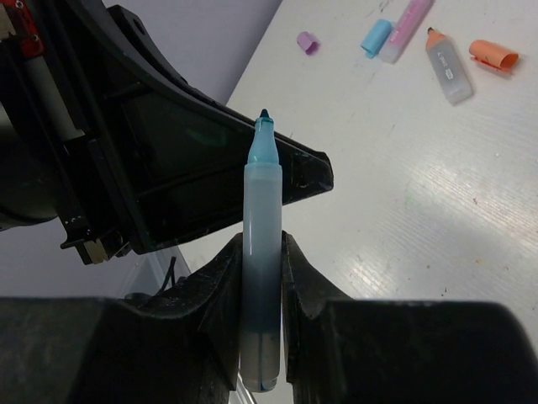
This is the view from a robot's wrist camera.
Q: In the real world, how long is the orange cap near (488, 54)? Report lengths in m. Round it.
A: 0.04 m
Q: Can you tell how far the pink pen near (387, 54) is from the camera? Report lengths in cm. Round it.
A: 41 cm
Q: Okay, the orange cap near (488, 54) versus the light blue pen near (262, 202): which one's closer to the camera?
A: the light blue pen
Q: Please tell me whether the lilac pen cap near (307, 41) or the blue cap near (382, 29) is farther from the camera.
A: the lilac pen cap
